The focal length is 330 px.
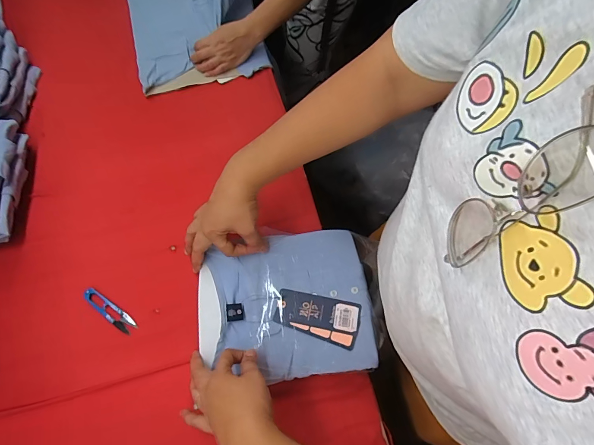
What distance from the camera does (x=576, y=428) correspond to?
0.179 meters

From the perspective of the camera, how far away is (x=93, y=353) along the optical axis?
50.2 cm

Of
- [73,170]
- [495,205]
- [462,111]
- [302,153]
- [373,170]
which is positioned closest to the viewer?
[495,205]

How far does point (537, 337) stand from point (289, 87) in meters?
1.077

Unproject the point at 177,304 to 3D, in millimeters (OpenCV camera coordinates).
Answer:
(-192, 132, 535)

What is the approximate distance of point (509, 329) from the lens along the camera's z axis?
20.8 centimetres

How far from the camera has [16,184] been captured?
0.555 meters

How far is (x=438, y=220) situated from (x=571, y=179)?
102 millimetres

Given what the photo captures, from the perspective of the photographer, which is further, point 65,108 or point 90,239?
point 65,108

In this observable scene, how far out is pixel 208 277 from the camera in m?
0.534

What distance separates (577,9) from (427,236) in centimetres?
19.8

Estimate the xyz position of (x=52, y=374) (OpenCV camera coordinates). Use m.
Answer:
(-0.364, 0.227, 0.490)

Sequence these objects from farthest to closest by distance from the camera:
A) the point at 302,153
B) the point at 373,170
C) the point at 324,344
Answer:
the point at 373,170
the point at 324,344
the point at 302,153

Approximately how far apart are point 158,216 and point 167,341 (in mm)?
223

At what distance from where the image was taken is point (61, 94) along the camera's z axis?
0.692 metres

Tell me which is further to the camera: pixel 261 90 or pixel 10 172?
pixel 261 90

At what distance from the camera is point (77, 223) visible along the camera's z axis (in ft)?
1.926

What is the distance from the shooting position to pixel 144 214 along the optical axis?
1.993 feet

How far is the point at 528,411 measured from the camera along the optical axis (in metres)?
0.197

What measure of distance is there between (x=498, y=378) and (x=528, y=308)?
0.169ft

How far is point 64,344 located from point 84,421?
4.52 inches

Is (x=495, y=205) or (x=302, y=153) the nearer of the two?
(x=495, y=205)

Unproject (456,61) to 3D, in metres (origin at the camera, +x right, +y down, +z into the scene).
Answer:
(0.143, -0.145, 0.304)
